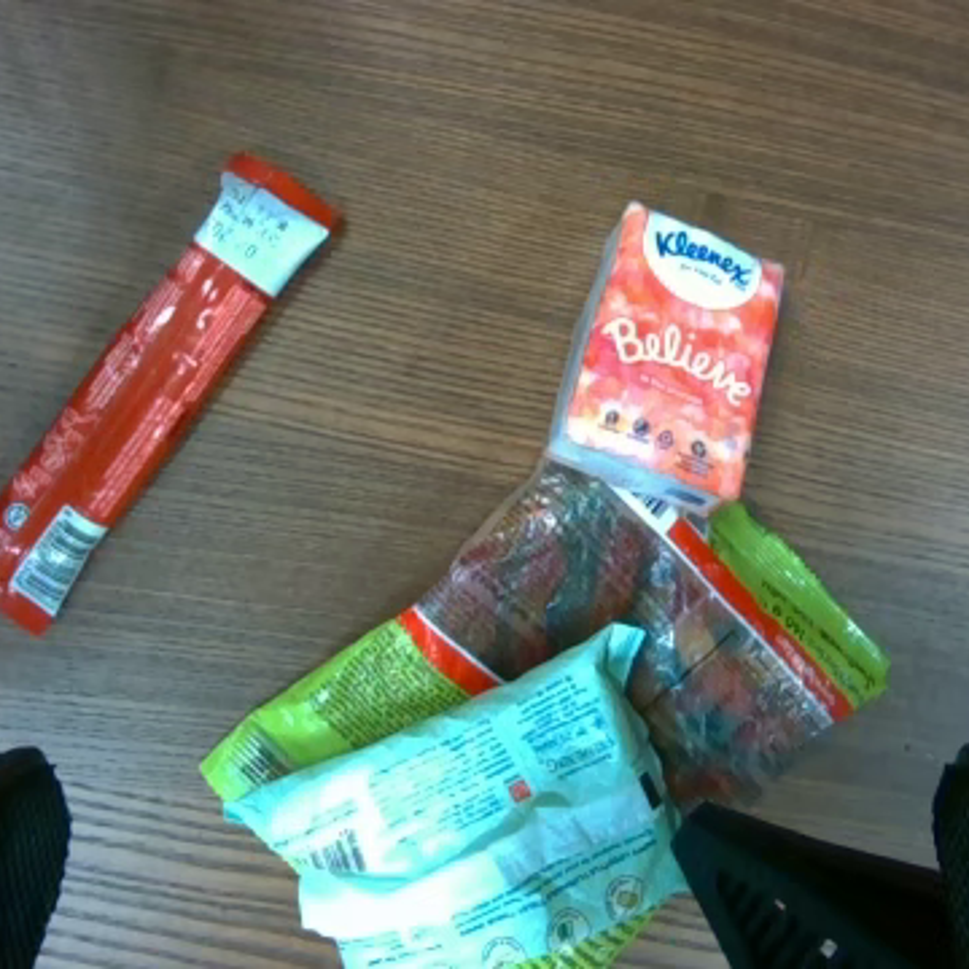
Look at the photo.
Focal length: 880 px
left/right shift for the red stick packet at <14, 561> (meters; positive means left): 0.142
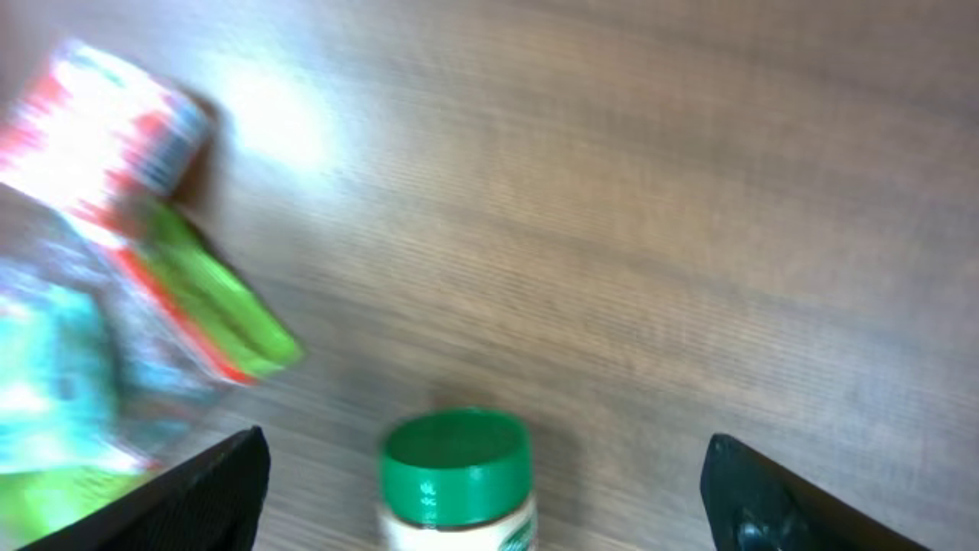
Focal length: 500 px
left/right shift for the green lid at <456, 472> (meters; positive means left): 0.011
